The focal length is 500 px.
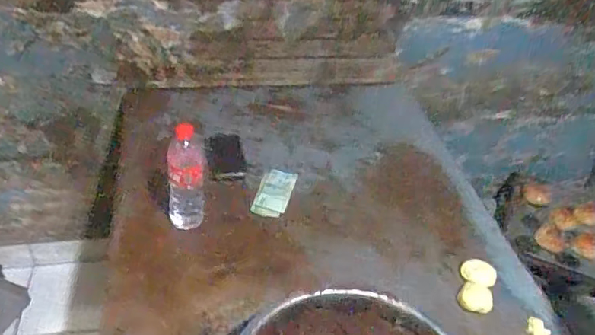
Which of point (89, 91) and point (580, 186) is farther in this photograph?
point (580, 186)

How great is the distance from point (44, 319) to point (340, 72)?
4.068ft

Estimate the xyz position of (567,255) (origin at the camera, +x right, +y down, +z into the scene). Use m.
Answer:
(0.959, 0.312, 1.793)

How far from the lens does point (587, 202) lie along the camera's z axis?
1.899 m

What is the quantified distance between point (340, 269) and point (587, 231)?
4.060 feet

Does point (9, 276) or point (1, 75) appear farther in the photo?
point (9, 276)

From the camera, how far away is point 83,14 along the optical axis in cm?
132.4

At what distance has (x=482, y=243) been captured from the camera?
40.75 inches

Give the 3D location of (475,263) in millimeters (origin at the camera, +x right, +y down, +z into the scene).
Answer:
(353, 190, 1004)

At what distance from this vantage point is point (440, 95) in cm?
181.7

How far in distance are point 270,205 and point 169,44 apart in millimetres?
596

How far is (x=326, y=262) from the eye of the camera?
1070 millimetres

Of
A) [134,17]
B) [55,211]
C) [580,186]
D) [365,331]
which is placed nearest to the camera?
[365,331]

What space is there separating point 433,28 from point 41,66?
115.1cm

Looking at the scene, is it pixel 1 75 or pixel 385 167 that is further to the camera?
pixel 1 75

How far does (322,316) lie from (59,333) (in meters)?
1.213

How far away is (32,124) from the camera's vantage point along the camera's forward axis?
1.493 metres

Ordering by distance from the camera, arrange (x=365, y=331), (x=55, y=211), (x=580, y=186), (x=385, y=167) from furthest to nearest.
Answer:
(x=580, y=186) > (x=55, y=211) > (x=385, y=167) > (x=365, y=331)

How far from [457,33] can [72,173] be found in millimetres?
1301

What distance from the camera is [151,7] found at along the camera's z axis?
1.358 meters

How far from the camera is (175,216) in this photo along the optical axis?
3.308ft

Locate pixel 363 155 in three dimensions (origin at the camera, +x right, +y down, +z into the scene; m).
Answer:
(0.164, -0.029, 1.254)

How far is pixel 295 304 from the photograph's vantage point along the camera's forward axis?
75.1cm
